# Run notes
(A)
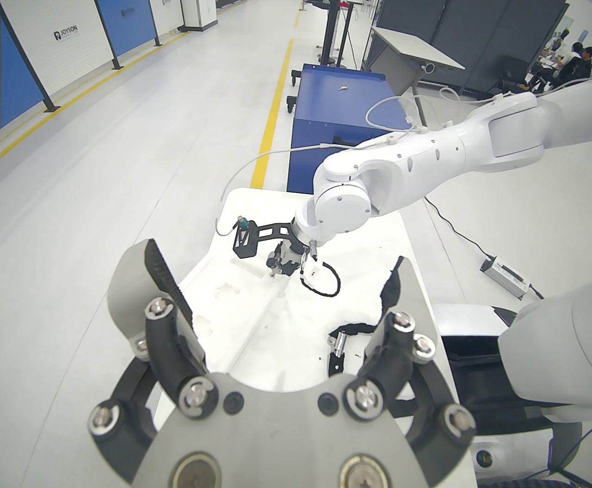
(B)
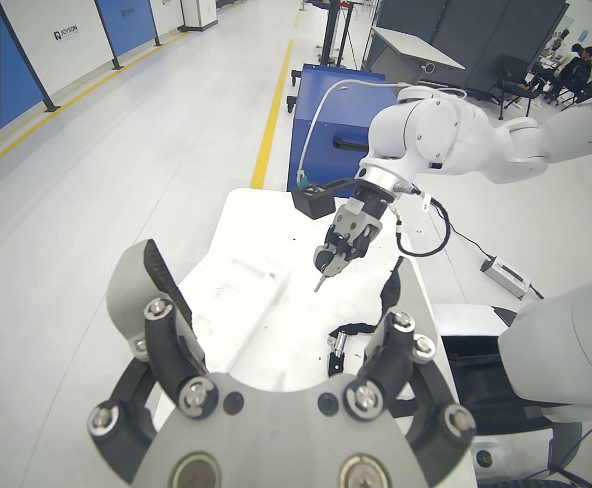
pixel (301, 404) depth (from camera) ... 0.2 feet
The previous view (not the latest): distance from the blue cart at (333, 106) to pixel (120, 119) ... 8.2 feet
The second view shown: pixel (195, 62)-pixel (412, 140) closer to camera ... pixel (412, 140)
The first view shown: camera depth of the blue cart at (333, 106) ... 2.5 feet
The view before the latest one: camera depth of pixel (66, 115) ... 7.3 feet
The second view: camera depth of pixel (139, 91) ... 8.6 feet
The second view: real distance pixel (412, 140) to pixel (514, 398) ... 3.0 feet
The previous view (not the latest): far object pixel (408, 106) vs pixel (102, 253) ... pixel (408, 106)
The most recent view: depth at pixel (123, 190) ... 5.2 feet
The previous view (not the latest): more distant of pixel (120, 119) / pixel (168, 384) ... pixel (120, 119)
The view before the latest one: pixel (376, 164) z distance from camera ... 0.9 feet
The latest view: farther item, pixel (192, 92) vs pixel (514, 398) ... pixel (192, 92)
